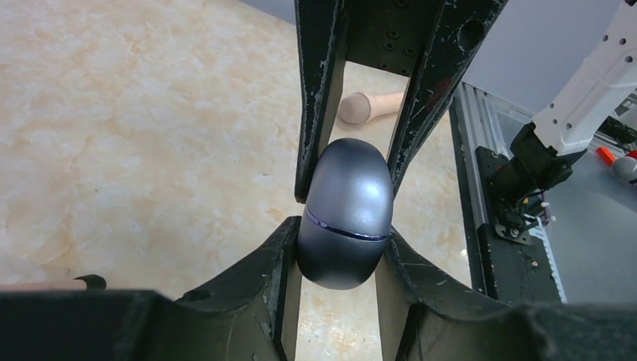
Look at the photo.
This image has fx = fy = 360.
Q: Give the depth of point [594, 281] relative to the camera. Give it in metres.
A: It's 0.555 m away.
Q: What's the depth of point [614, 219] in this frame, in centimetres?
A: 68.5 cm from the camera.
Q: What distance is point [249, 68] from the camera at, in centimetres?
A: Its depth is about 57.8 cm.
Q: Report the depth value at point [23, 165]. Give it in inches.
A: It's roughly 14.5 in from the lens.
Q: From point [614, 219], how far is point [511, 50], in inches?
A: The distance is about 15.7 in.
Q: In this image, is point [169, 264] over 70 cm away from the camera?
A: no
